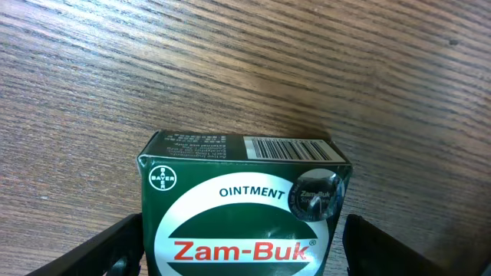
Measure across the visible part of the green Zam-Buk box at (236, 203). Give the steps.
Real span ~ 5.7 cm
Endpoints: (143, 203), (341, 203)
Span in the image = 341 - 143 = 198 px
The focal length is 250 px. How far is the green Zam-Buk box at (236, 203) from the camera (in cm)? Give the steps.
Distance = focal length * real span / span in the image = 250 * 5.7 / 198 = 7.2 cm
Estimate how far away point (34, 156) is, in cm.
9.3
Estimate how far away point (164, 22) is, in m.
0.080
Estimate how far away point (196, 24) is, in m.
0.080
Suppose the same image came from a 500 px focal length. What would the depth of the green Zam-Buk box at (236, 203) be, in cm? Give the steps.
Distance = focal length * real span / span in the image = 500 * 5.7 / 198 = 14.4 cm
